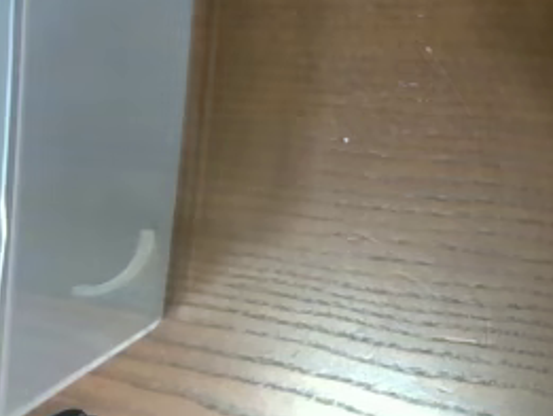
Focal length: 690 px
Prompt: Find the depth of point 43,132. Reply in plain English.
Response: 263mm.

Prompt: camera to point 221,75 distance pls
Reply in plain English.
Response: The camera is 237mm from point 221,75.

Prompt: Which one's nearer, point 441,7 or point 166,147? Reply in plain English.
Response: Point 441,7, it seems.

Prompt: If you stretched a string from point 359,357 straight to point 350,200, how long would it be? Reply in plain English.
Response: roughly 53mm

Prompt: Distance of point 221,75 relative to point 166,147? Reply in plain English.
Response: It's about 31mm.

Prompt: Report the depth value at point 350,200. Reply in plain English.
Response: The camera is 225mm from point 350,200.

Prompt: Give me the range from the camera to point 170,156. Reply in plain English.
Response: 247mm from the camera.

